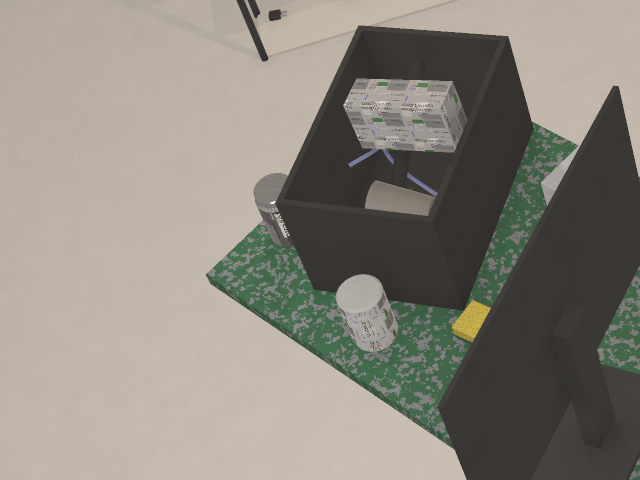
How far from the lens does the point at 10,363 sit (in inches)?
164.66

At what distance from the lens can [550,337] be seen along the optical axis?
2.473 meters

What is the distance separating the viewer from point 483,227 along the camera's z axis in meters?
2.929

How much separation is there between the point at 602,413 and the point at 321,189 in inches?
24.02

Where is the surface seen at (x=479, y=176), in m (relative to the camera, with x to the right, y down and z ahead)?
(0.248, -0.099, 2.887)

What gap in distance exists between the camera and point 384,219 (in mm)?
2770

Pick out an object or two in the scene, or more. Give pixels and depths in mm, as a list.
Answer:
- box (406, 114): 2852 mm

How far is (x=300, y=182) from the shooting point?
288.8 centimetres

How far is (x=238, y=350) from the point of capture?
13.210 ft

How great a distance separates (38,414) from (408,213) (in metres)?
1.505

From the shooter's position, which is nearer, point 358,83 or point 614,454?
point 614,454

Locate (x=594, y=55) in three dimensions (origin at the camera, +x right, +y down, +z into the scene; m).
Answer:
(0.633, -0.426, 4.290)

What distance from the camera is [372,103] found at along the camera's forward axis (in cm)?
287.3

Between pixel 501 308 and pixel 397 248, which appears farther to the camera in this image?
pixel 397 248

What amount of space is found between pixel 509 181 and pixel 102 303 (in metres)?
1.468

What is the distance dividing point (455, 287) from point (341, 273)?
194 millimetres

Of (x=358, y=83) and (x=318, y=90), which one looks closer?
(x=358, y=83)

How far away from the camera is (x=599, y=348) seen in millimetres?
2780
